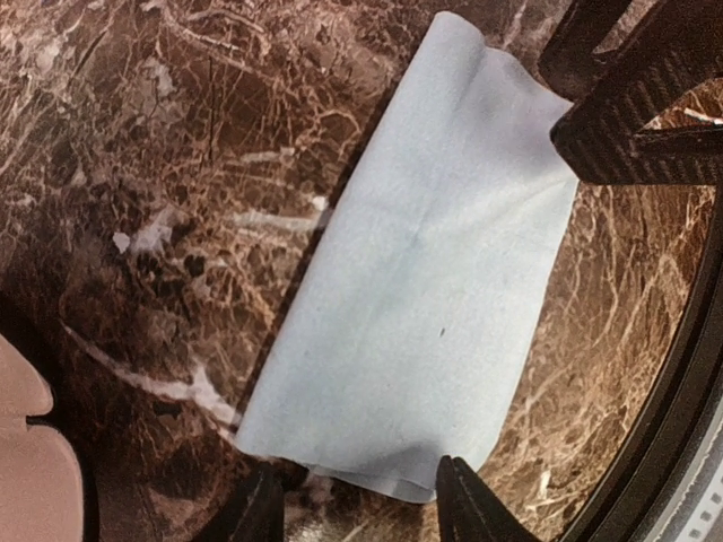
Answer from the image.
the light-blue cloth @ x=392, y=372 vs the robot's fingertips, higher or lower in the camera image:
higher
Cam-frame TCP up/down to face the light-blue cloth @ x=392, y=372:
up
